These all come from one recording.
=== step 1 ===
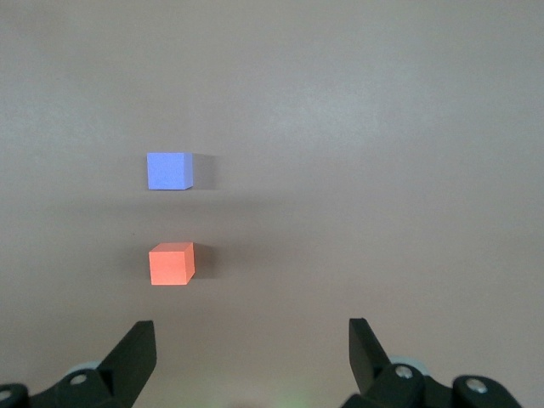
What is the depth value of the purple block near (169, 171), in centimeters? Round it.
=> 53
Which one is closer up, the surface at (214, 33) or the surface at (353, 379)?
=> surface at (214, 33)
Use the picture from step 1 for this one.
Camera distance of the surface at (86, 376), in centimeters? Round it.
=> 11
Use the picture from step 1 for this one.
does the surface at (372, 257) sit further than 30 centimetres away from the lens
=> yes
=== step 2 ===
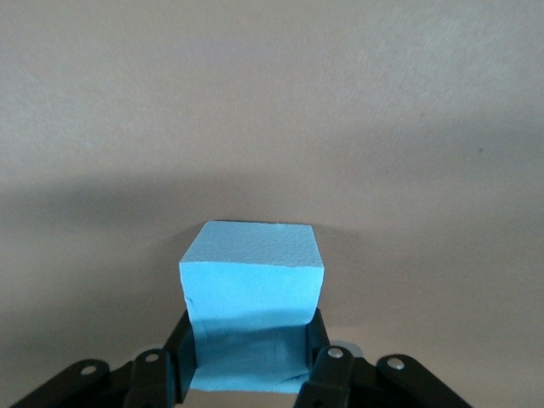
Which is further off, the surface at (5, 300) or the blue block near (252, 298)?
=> surface at (5, 300)
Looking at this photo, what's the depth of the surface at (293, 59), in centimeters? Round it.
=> 17
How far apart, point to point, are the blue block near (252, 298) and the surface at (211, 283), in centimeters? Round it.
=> 2
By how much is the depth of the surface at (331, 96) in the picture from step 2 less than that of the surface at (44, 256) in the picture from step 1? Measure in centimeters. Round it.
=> 45
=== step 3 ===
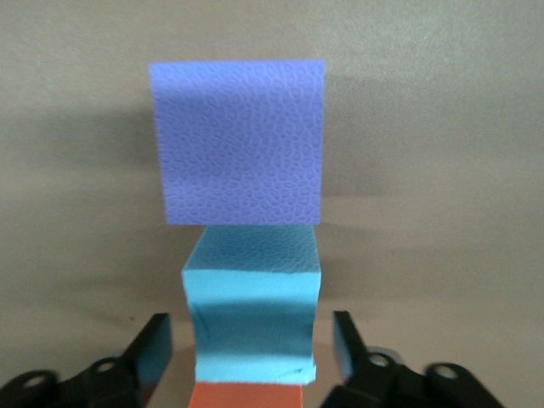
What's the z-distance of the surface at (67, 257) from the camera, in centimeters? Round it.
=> 21
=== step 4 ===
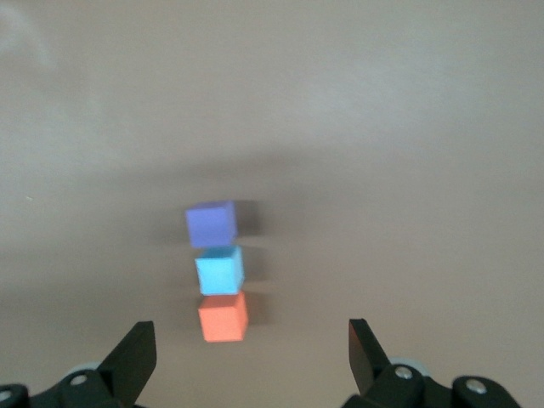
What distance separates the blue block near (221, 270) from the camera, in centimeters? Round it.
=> 52
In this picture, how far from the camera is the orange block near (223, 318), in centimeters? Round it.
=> 54
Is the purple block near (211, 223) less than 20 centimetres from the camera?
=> no
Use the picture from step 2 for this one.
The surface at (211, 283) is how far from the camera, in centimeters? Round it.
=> 14
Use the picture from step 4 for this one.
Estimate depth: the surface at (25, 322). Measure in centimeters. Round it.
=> 66
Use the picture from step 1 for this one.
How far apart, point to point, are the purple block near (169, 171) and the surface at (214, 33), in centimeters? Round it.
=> 25
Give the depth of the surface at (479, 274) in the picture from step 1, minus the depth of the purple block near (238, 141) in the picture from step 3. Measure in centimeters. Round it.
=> 51
